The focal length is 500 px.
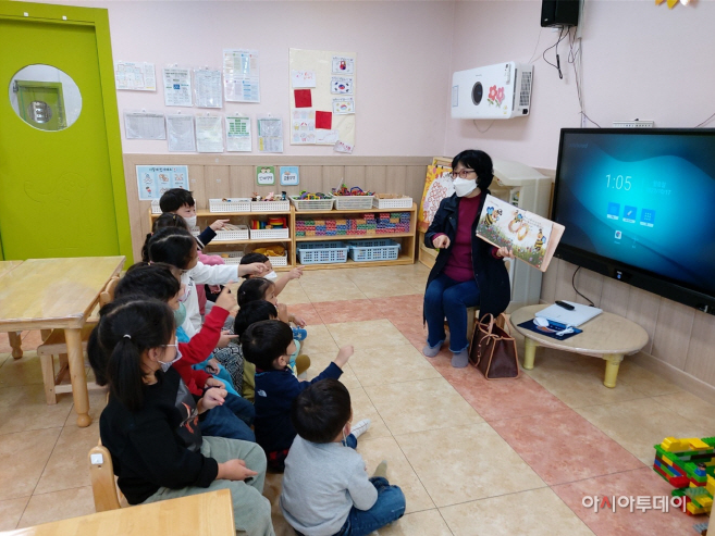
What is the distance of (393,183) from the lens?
5309mm

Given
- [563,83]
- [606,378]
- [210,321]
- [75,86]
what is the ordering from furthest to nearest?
[75,86] > [563,83] > [606,378] > [210,321]

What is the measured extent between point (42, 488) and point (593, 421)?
243 cm

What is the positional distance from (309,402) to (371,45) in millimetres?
4251

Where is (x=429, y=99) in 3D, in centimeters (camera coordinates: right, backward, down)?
(74, -519, -175)

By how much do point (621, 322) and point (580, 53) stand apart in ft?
5.87

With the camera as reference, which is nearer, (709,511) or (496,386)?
(709,511)

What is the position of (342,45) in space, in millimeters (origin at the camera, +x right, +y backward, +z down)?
(-147, -4812, -2141)

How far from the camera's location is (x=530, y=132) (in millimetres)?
3916

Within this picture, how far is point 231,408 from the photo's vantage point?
6.75ft

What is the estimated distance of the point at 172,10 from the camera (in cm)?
435

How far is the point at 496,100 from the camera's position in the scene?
402 centimetres

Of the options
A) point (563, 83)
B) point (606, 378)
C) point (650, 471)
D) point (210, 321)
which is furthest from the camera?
point (563, 83)

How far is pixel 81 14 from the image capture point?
4.16 m

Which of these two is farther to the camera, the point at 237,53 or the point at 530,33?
the point at 237,53

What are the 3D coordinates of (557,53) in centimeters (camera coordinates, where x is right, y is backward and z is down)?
(141, -354, -151)

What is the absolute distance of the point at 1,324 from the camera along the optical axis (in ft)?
6.97

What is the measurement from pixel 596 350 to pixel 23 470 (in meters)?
2.72

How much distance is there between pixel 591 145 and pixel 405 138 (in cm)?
239

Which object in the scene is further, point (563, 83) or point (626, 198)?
point (563, 83)

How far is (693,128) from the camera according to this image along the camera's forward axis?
96.6 inches

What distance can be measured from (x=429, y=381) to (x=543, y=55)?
2.56 meters

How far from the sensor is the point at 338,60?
4816 mm
